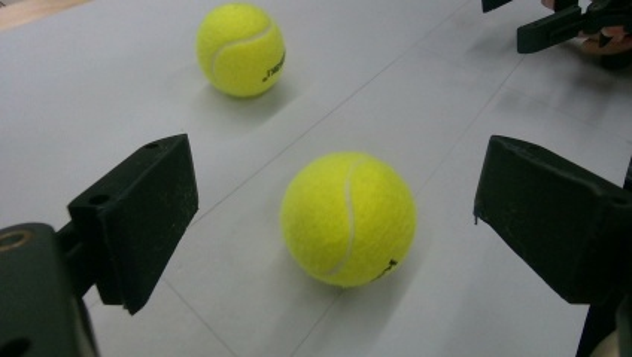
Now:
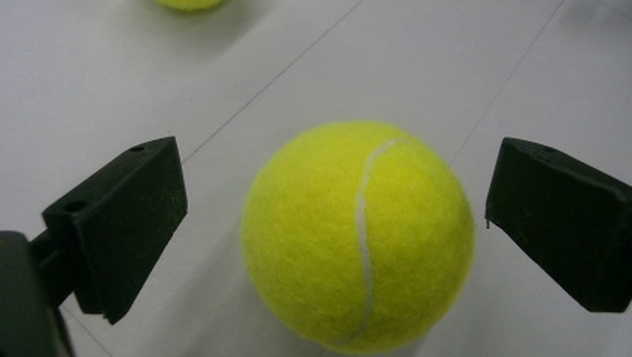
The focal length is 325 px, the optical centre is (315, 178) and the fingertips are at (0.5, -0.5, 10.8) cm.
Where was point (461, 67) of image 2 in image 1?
[426, 132]
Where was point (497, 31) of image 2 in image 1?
[451, 110]
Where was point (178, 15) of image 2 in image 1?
[234, 100]
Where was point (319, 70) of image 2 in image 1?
[328, 134]
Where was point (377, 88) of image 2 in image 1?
[368, 145]
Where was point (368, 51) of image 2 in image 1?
[362, 122]
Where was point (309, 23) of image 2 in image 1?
[321, 105]
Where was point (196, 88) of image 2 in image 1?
[243, 145]
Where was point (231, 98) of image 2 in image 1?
[267, 151]
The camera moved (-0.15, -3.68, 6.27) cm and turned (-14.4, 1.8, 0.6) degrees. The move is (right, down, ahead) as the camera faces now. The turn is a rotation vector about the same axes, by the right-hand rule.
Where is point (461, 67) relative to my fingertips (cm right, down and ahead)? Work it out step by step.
Same point in image 1: (426, 132)
Lens distortion: small
Without the rotation = (426, 132) rotated by (14.4, -1.8, -0.6) degrees = (421, 43)
Shift in x = 421 - 461 = -40 px
Pixels from centre = 421 - 315 = 106 px
Depth = (focal length · move right - pixels from centre · move ahead) / shift = (325 · (-0.15) - 106 · 6.27) / (-40) = (-48.75 - 664.62) / (-40) = -713.37 / (-40) = 17.8 cm
Right of the camera = (x - centre x) · depth / focal length = (461 - 315) · 17.8 / 325 = 8.0 cm
Down from the camera = (y - centre y) · depth / focal length = (67 - 178) · 17.8 / 325 = -6.1 cm
Offset = (right, down, depth) - fingertips = (8.0, -6.1, 17.8) - (0.5, -0.5, 10.8) = (7.5, -5.6, 7.0) cm
Between the fingers? no
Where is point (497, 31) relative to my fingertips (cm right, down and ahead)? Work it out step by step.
Same point in image 1: (451, 110)
Lens distortion: small
Without the rotation = (451, 110) rotated by (14.4, -1.8, -0.6) degrees = (450, 18)
Shift in x = 450 - 497 = -47 px
Pixels from centre = 450 - 315 = 135 px
Depth = (focal length · move right - pixels from centre · move ahead) / shift = (325 · (-0.15) - 135 · 6.27) / (-47) = (-48.75 - 846.45) / (-47) = -895.2 / (-47) = 19.0 cm
Right of the camera = (x - centre x) · depth / focal length = (497 - 315) · 19.0 / 325 = 10.6 cm
Down from the camera = (y - centre y) · depth / focal length = (31 - 178) · 19.0 / 325 = -8.6 cm
Offset = (right, down, depth) - fingertips = (10.6, -8.6, 19.0) - (0.5, -0.5, 10.8) = (10.1, -8.1, 8.2) cm
Between the fingers? no
